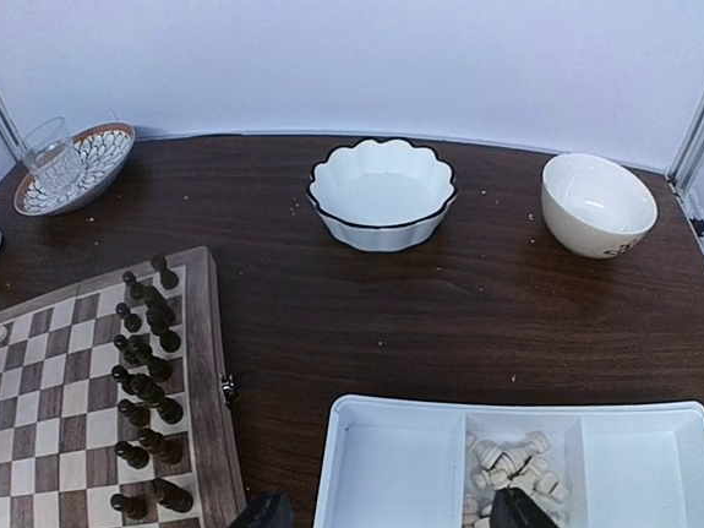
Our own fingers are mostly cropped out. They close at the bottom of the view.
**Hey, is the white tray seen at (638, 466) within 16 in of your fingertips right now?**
yes

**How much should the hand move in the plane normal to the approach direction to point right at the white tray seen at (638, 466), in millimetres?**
right 185 mm and down 131 mm

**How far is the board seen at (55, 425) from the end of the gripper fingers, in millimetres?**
308 mm

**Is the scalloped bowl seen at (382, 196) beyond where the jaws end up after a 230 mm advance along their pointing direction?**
yes

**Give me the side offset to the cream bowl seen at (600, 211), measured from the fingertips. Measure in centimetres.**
right 22.1 cm

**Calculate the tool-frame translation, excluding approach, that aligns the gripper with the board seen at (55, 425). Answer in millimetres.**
left 263 mm and down 109 mm

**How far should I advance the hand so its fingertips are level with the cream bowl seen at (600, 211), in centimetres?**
32.5 cm

